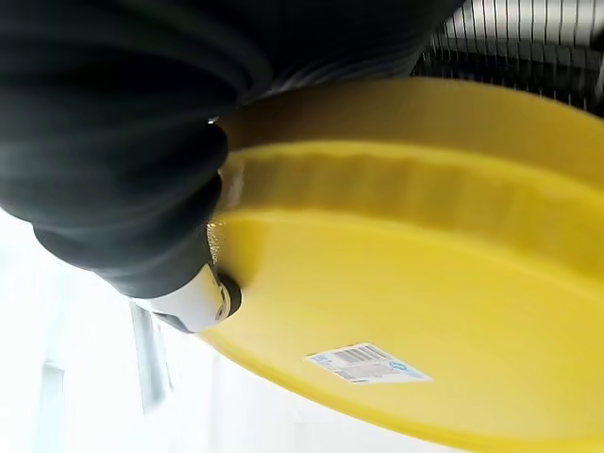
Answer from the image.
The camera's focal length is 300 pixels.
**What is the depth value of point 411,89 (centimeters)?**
6.6

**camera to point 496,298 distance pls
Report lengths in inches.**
3.3

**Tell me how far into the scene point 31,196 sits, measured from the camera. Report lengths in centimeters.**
5.1

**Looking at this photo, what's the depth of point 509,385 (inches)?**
4.8

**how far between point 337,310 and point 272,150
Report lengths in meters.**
0.073

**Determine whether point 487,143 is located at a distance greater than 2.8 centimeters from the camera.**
yes

